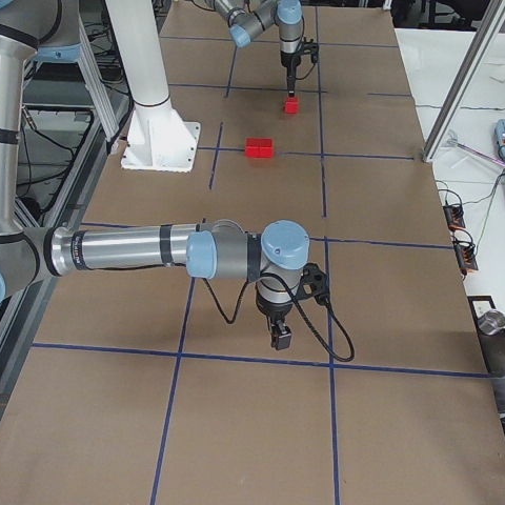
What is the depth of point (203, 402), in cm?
95.6
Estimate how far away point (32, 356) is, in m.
1.019
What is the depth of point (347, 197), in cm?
134.7
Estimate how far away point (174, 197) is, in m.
1.343
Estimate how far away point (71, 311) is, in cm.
109.2
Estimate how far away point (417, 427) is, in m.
0.922
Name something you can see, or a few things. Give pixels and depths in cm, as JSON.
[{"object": "metal cup", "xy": [491, 321], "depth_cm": 108.9}, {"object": "aluminium frame post", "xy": [495, 17], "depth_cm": 101.8}]
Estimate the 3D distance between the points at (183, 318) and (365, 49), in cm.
159.8
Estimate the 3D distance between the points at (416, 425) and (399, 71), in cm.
153.0
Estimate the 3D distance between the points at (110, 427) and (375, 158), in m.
1.220
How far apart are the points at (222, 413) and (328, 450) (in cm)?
26.0
